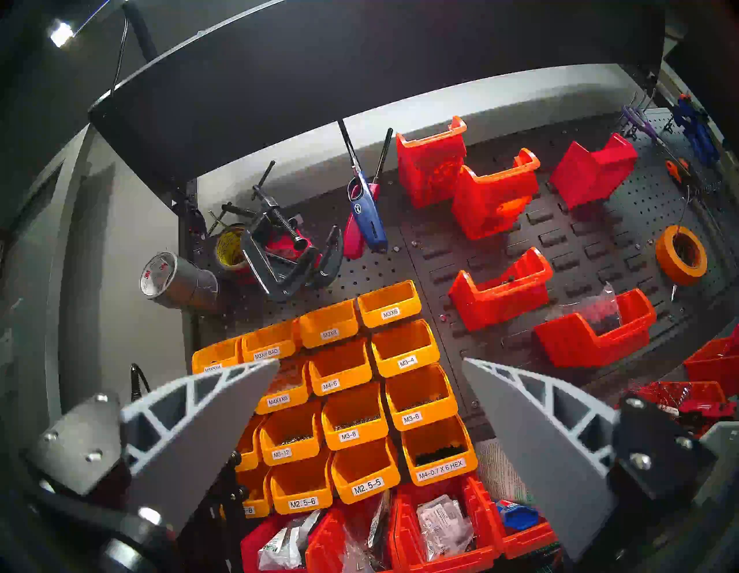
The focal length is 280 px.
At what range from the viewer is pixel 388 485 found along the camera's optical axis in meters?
0.350

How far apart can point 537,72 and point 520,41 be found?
1.130 feet

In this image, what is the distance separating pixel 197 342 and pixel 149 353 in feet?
0.967

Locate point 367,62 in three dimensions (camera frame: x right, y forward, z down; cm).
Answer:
(-0.2, 51.7, -45.7)

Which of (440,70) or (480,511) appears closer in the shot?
(480,511)

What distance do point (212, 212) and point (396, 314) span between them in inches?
26.71

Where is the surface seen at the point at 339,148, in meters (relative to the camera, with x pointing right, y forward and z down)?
(-0.085, 0.785, -0.400)

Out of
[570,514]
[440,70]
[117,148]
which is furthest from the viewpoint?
[440,70]

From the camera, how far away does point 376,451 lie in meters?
0.416

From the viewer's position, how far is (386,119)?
0.789 metres

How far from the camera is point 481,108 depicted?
0.749 metres

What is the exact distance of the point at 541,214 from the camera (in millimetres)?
510

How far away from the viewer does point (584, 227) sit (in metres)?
0.492

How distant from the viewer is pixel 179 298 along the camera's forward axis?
44.1cm

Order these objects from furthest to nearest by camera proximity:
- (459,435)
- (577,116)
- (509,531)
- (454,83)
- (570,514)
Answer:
(577,116) → (454,83) → (459,435) → (509,531) → (570,514)

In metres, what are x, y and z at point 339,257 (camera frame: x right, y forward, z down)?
(-0.041, 0.405, -0.043)

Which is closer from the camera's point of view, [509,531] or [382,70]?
[509,531]

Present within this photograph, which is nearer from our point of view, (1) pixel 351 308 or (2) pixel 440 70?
(1) pixel 351 308

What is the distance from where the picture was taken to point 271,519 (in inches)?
14.50

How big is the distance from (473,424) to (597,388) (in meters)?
0.223

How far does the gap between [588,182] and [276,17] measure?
0.601 metres

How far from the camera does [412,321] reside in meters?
0.498

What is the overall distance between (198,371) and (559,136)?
0.870m
